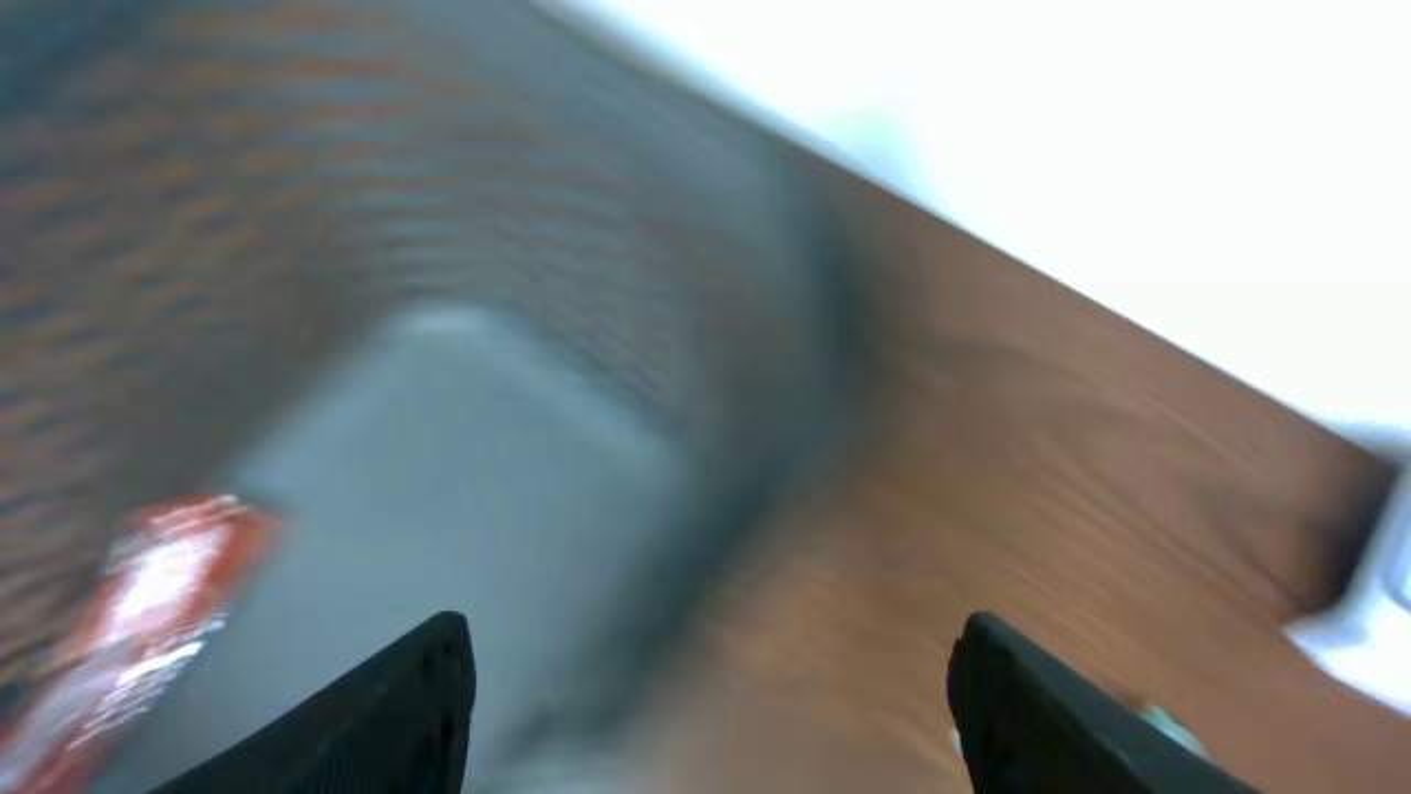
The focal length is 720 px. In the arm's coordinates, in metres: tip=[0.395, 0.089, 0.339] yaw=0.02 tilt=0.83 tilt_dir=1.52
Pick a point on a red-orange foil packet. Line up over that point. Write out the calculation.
Red-orange foil packet: pixel (192, 550)
Spot straight below the gripper: (655, 672)
Gap right in the picture ≈ -0.251 m
Gap up in the picture ≈ 0.056 m
Picture right, in the arm's axes = (cos(yaw), sin(yaw)) = (cos(0.02), sin(0.02)) = (1.000, 0.020)
Picture up, in the arm's axes = (-sin(yaw), cos(yaw)) = (-0.020, 1.000)
Move = gap right × picture right + gap up × picture up = -0.251 × (1.000, 0.020) + 0.056 × (-0.020, 1.000) = (-0.252, 0.051) m
Goal = tip + move = (0.395, 0.089) + (-0.252, 0.051) = (0.143, 0.140) m
Length of the move = √((-0.252)² + 0.051²) = 0.257 m
Lined up before the move (within 0.02 m)? 0.257 ≥ 0.02, so no
